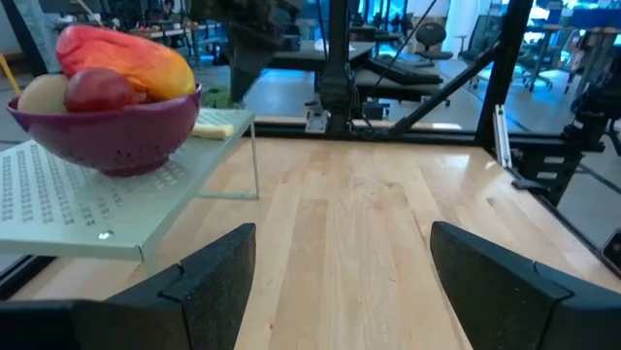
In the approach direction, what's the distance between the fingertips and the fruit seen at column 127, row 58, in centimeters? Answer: approx. 16.5 centimeters
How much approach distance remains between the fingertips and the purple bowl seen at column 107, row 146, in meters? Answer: approx. 0.128 meters
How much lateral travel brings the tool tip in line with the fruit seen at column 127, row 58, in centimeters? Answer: left: 15.7 centimeters
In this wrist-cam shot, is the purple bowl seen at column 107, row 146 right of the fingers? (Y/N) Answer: N
